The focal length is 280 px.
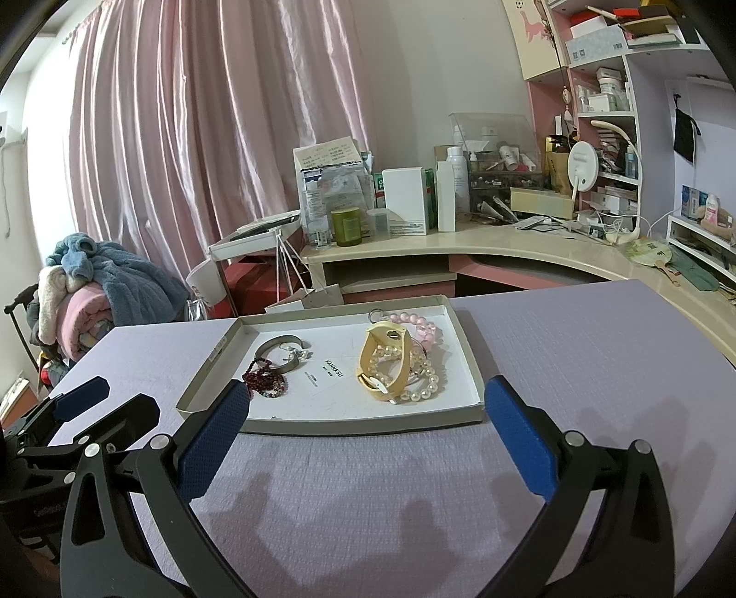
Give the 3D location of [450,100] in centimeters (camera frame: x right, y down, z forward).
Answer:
(31.0, -74.2, 84.2)

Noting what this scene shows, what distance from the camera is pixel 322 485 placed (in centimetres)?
17.9

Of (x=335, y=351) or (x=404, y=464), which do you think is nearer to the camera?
(x=404, y=464)

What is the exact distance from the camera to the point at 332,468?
7.58 inches

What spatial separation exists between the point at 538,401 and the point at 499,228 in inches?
25.42

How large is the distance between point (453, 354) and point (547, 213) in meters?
0.728

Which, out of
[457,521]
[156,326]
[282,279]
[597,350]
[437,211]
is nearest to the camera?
[457,521]

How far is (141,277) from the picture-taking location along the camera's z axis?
0.891 metres

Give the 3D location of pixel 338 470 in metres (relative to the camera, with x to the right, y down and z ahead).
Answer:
(-0.022, 0.133, 0.191)

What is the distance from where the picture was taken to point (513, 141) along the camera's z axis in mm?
851

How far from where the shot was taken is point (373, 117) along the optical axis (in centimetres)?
81.8

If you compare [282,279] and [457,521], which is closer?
[457,521]

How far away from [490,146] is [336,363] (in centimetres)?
92.8

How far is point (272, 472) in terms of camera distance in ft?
0.628

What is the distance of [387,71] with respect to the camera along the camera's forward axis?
788 millimetres

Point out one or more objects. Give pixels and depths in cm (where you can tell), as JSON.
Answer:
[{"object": "silver bangle", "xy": [281, 352]}, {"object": "curved desk", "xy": [506, 246], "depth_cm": 61.0}, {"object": "white floor", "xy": [331, 425], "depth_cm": 20.9}, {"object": "dark red bead bracelet", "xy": [266, 381]}, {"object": "pearl bracelet", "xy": [425, 383]}, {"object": "yellow watch strap", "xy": [383, 364], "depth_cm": 29.8}]

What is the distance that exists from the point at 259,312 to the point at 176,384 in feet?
1.482

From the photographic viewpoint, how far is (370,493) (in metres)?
0.169
